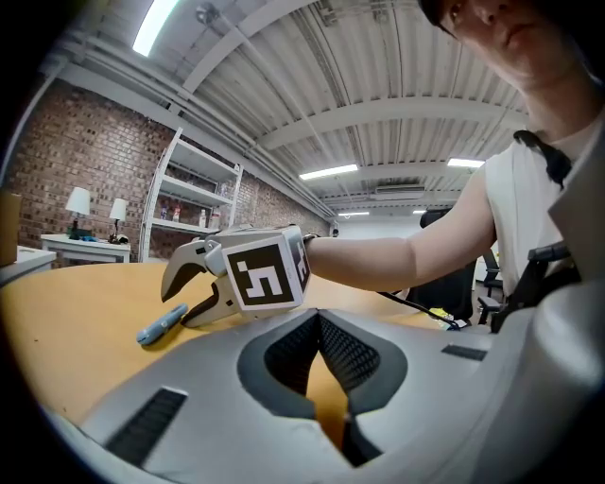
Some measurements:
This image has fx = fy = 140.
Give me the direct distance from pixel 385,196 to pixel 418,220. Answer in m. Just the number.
1.56
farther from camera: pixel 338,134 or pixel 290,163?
pixel 290,163
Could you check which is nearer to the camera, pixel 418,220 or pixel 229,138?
pixel 229,138
